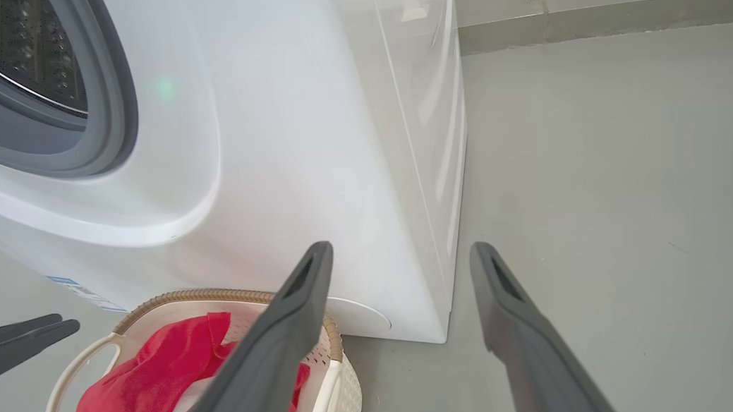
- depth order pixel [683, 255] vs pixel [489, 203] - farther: pixel [489, 203]
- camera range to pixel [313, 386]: 42.2 cm
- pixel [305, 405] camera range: 40.3 cm
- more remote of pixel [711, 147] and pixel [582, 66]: pixel [582, 66]
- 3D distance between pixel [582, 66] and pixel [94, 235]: 96.1 cm
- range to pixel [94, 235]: 39.2 cm
